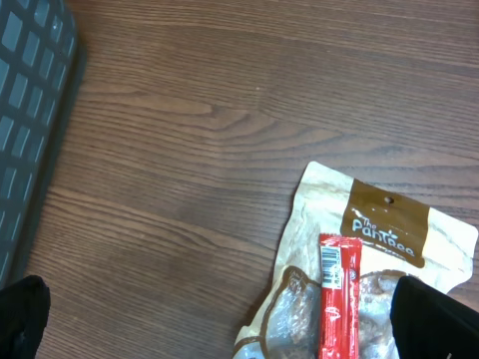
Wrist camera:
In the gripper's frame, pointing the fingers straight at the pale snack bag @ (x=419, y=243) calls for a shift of 6.7 inches to the right and 3.7 inches down.
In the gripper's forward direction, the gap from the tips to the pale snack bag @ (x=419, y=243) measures 5.8 inches.
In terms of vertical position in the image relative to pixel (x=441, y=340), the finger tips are further up.
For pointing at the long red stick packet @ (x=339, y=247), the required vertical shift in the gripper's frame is down.
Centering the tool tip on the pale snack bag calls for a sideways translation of 6.7 inches to the right.
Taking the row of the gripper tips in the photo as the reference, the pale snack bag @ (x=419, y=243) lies above it.
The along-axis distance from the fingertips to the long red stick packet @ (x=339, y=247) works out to 5.6 inches.
